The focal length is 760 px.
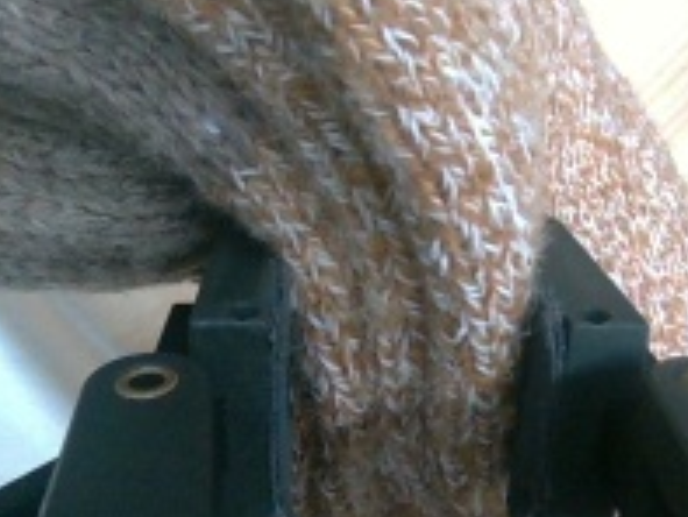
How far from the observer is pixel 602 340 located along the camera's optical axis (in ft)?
0.253

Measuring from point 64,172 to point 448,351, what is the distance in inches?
2.16

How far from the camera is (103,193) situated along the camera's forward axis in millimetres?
98

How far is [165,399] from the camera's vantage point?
70 mm

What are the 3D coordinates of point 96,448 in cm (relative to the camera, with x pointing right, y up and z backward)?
(-2.1, -1.6, -6.3)

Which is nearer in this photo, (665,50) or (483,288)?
(483,288)

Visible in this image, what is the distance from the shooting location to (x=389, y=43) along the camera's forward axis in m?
0.074

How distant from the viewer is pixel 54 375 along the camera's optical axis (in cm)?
27.1

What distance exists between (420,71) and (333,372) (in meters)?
0.035

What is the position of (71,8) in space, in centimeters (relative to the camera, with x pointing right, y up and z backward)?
(-3.1, 2.8, -8.3)

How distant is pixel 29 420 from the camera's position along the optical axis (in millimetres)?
267

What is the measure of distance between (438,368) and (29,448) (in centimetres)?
22.5

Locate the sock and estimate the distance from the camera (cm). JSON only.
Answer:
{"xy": [448, 134], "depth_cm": 7.7}

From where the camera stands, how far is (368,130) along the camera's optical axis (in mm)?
77

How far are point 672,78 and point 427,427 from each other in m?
0.285

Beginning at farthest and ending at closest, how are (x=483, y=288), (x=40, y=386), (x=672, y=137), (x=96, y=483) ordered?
(x=672, y=137)
(x=40, y=386)
(x=483, y=288)
(x=96, y=483)

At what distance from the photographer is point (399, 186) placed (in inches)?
3.10

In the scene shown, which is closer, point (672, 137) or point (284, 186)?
point (284, 186)
